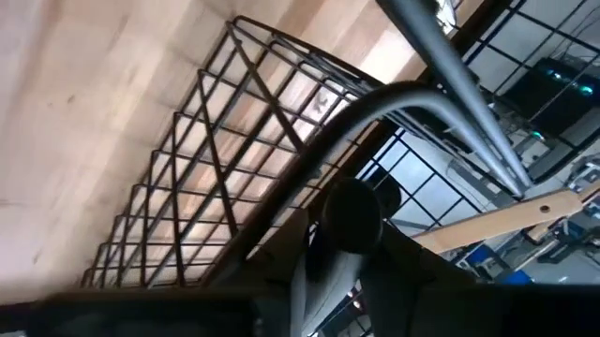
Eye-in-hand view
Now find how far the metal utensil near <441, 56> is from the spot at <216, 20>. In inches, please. 4.9 in
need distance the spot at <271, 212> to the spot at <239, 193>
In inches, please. 7.3 in
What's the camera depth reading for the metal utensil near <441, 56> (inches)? 2.2 in
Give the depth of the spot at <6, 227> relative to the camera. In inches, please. 6.7 in
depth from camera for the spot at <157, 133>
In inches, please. 6.9 in
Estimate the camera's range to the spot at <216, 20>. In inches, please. 5.8 in
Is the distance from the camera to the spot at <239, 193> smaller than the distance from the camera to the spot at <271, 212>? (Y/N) N
